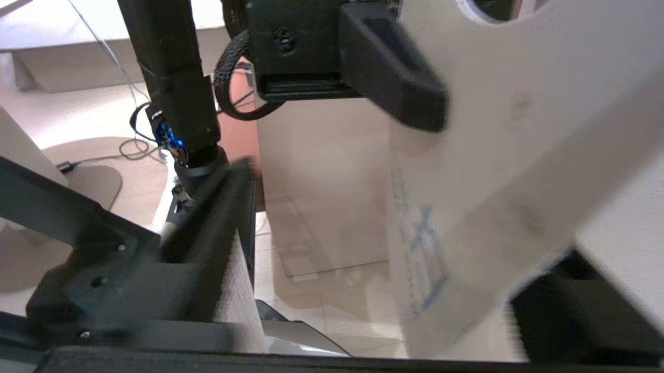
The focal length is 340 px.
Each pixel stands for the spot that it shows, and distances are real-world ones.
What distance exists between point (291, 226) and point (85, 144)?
1303 mm

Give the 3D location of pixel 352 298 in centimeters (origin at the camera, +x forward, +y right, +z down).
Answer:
(102.8, 6.5, 34.3)

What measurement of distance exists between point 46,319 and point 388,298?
0.925 metres

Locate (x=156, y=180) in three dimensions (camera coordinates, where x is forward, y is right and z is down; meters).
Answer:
(1.393, -0.737, -0.033)

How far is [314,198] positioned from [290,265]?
29.8cm

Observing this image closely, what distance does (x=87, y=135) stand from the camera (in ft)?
5.350

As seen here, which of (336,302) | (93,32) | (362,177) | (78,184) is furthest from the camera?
(93,32)

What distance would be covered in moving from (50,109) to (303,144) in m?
1.885

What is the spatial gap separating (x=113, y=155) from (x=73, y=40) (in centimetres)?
77.4

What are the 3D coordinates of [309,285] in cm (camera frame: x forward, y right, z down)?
(108.4, -7.2, 32.0)

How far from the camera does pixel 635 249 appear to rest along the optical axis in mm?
254

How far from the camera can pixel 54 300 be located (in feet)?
0.634

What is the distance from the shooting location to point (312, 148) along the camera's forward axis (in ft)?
2.505

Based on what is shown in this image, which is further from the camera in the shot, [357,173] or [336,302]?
[336,302]

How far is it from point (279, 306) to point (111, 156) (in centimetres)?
110.5

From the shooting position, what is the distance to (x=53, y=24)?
1.806m

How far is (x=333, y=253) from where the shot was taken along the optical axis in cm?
104.0

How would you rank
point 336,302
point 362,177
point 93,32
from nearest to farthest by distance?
point 362,177
point 336,302
point 93,32

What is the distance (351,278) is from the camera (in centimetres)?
107.7

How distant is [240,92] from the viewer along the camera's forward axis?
3.261 feet

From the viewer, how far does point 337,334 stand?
95.8 centimetres

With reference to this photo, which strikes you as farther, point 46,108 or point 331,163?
point 46,108
